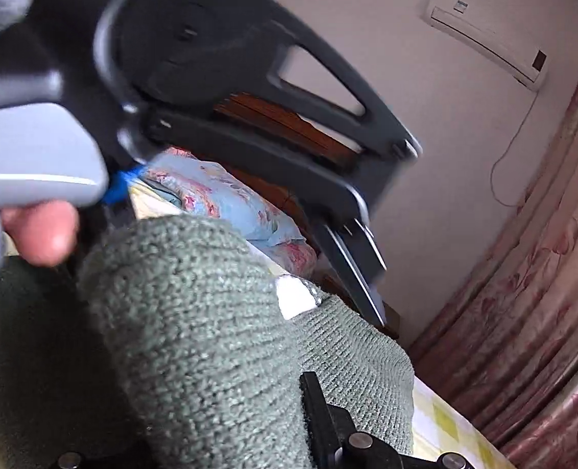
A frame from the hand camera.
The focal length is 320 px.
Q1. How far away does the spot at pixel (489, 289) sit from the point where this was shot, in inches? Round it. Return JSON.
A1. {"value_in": 44}

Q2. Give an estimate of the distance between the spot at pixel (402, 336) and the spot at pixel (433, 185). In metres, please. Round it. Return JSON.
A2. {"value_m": 0.87}

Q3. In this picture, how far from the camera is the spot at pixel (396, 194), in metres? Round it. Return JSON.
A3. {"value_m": 1.68}

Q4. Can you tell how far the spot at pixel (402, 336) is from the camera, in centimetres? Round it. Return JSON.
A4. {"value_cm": 165}

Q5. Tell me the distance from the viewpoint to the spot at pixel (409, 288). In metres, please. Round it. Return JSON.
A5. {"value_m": 1.64}

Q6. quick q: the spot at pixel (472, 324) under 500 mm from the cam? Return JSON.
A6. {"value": false}

